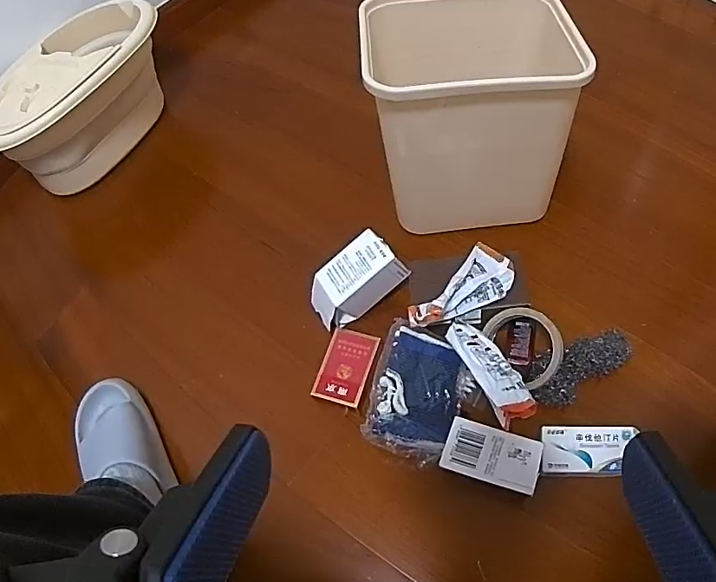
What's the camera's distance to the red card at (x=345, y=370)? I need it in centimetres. 68.3 centimetres
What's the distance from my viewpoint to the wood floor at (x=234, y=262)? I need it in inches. 31.3 inches
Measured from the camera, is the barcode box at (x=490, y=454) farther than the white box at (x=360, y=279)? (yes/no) no
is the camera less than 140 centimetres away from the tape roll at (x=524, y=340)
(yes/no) yes
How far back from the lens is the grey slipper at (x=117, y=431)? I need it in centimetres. 61.5 centimetres
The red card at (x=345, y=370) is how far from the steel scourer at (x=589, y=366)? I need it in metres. 0.319 metres
